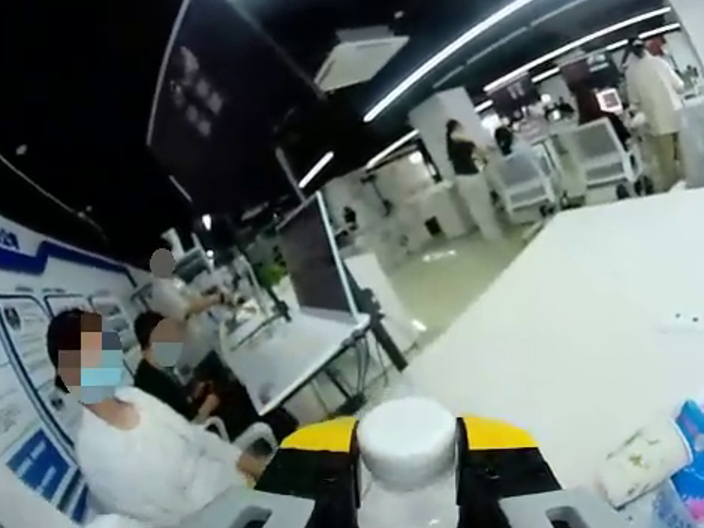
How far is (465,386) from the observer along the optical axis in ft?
1.532

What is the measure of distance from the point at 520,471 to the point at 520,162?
9.780ft

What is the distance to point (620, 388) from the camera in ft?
0.860

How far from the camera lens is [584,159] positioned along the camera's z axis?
2005 millimetres

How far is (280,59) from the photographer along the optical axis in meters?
0.393

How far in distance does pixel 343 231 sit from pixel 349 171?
981mm

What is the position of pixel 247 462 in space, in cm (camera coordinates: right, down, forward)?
(-34.6, 60.1, 80.1)

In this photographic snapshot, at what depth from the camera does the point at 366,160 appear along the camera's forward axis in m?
4.946

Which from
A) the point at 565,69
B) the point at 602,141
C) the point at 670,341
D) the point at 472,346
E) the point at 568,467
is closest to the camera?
the point at 568,467

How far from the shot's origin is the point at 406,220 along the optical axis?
194.72 inches

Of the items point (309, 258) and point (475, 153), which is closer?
point (309, 258)

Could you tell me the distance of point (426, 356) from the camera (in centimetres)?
61.8

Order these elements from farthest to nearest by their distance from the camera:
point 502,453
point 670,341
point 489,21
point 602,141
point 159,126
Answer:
point 489,21 → point 602,141 → point 159,126 → point 670,341 → point 502,453

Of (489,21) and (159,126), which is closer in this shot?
(159,126)

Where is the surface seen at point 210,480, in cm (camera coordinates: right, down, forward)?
(-39.3, 54.4, 61.7)

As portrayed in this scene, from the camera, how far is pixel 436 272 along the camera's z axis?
3.497 meters

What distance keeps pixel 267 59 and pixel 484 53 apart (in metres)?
5.392

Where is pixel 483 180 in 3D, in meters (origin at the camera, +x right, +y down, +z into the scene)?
(1.466, -0.976, 3.307)

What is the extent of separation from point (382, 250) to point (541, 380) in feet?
15.285

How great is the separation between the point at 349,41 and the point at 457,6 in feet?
4.790

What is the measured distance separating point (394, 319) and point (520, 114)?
266.9cm

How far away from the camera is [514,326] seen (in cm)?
53.3

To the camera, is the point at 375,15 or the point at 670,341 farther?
the point at 375,15
